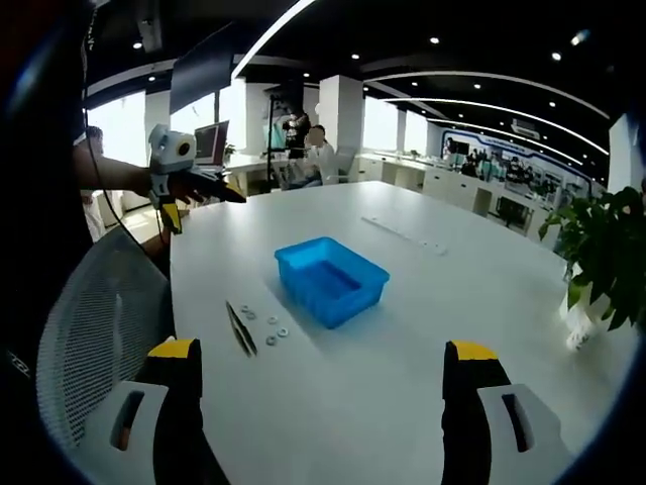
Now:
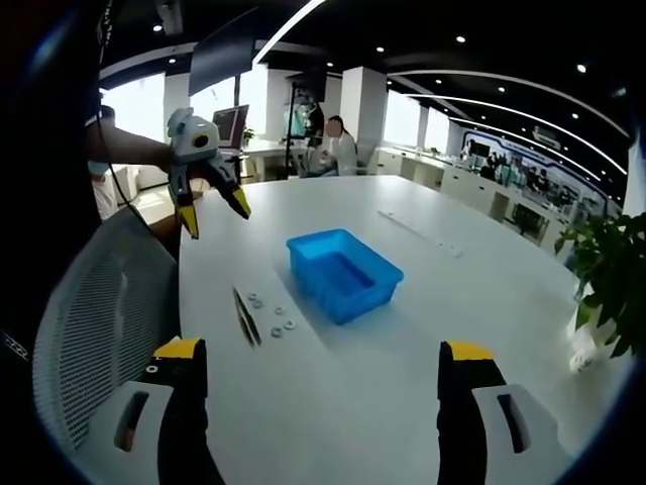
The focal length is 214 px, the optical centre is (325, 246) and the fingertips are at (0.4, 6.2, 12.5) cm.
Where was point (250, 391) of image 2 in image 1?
[249, 398]
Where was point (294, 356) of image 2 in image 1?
[288, 362]
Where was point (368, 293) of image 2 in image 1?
[356, 296]
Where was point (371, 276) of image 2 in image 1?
[359, 279]
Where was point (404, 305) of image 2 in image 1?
[392, 306]
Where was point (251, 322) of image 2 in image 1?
[246, 333]
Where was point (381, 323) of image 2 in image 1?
[371, 325]
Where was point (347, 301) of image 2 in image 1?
[337, 305]
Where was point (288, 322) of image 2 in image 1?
[281, 330]
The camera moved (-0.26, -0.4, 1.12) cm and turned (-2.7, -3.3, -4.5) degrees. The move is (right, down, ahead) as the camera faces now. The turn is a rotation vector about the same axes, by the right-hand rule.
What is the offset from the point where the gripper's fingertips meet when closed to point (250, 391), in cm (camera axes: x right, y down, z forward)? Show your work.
Match in image 1: (249, 398)
Lens distortion: too large to triangulate
Estimated depth ≈ 18.2 cm
Right of the camera ≈ -8.1 cm
Down from the camera ≈ 15.6 cm
From the fingertips = (right, down, depth) - fingertips = (-8.1, 15.6, 18.2) - (0.4, 6.2, 12.5) = (-8.5, 9.4, 5.7) cm
Would the fingertips close on that exact spot? no
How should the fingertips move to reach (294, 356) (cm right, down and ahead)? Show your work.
Match in image 1: (288, 362)
Lens distortion: too large to triangulate
Estimated depth ≈ 23.1 cm
Right of the camera ≈ -3.8 cm
Down from the camera ≈ 13.1 cm
From the fingertips = (right, down, depth) - fingertips = (-3.8, 13.1, 23.1) - (0.4, 6.2, 12.5) = (-4.2, 6.9, 10.6) cm
Would the fingertips close on that exact spot? no
